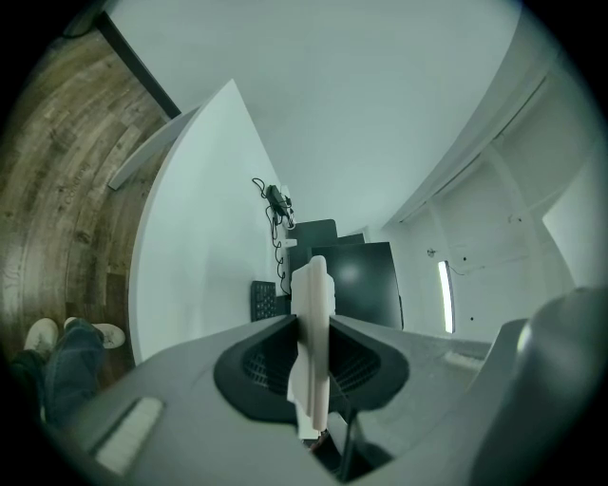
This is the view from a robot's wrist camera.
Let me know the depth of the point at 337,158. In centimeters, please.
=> 116.7 centimeters, roughly.
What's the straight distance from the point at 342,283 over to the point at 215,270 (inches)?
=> The distance is about 14.8 inches.
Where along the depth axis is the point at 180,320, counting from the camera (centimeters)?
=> Maybe 12.5 centimeters.
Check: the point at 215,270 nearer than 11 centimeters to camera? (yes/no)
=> no
